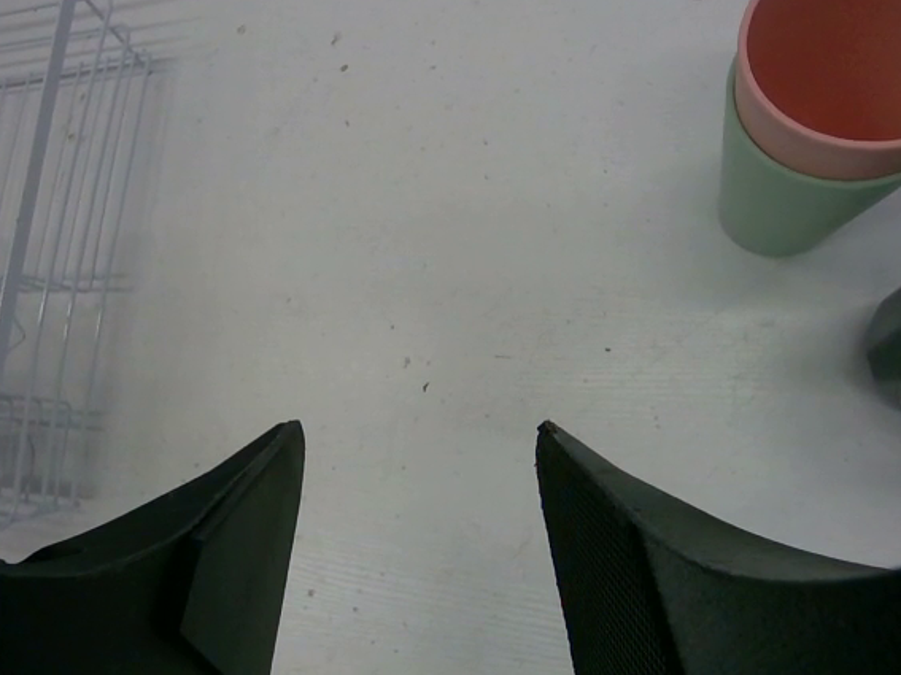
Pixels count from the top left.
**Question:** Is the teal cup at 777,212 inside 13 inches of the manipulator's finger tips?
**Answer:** Yes

